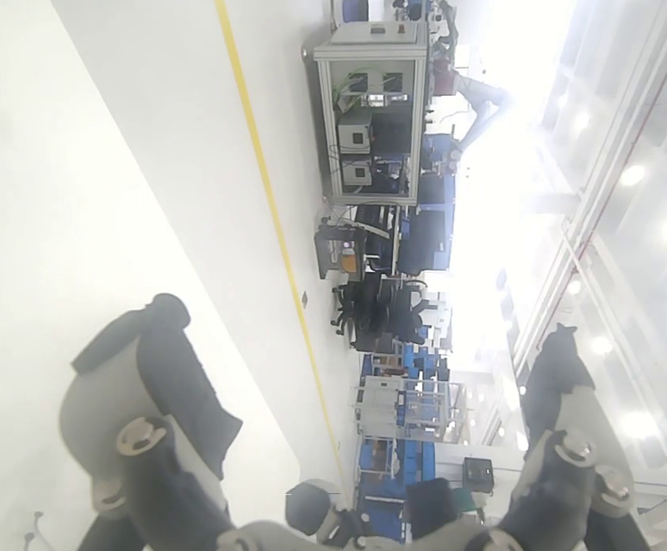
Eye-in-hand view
What depth would a depth sensor at the camera report for the point at <245, 415>? I need it in feet. Use a full sentence.
Relative to the camera, the point at <245, 415> sits at a depth of 2.0 feet.
Along the viewing direction, how far away is the point at <309, 84>? I need it in feet. Use a full sentence.
Along the camera's viewing axis, the point at <309, 84> is 9.9 feet out.
Nearer to camera: the point at <315, 357>, or the point at <125, 227>? Use a full sentence.
Between the point at <315, 357> and the point at <125, 227>, the one closer to the camera is the point at <125, 227>.
